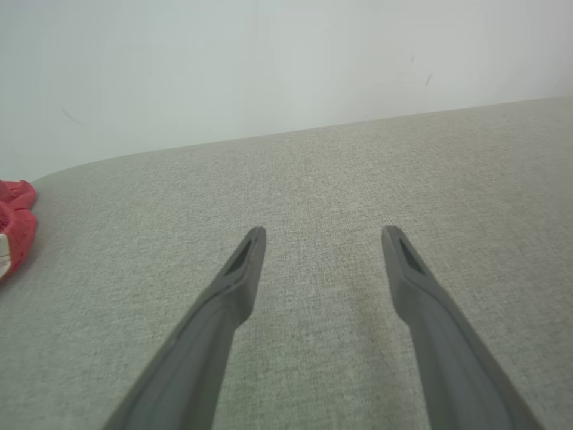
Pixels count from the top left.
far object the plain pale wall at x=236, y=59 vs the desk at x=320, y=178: the plain pale wall
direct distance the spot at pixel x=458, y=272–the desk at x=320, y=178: 0.126 metres
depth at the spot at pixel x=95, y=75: 0.449 metres
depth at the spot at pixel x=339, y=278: 0.154 metres
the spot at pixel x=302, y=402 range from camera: 0.114 metres
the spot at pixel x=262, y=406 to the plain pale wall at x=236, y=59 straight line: 0.458 metres
